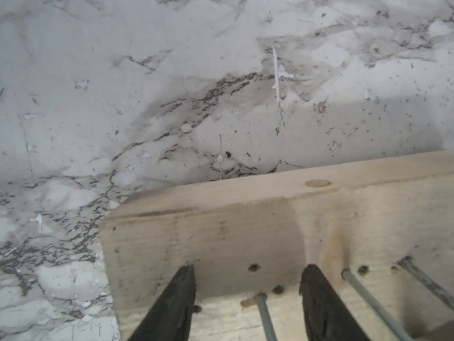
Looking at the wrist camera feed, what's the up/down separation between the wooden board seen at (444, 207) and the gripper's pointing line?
0.8 inches up
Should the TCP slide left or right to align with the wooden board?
Right
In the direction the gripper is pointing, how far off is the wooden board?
0.7 inches
